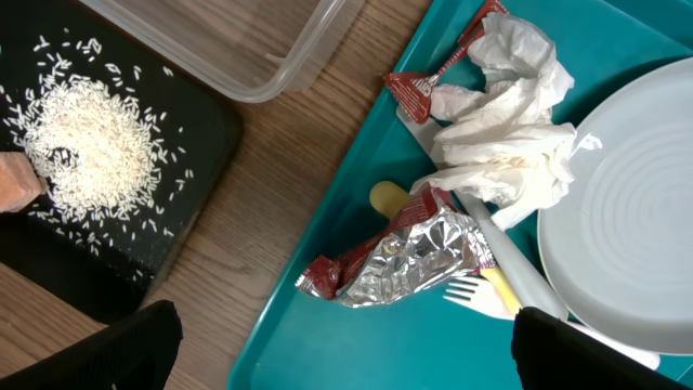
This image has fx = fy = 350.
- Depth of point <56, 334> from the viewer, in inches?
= 12.2
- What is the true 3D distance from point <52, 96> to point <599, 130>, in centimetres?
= 37.9
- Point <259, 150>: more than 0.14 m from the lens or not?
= Yep.
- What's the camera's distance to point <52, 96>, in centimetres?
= 25.9
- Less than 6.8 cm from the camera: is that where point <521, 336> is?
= Nope.
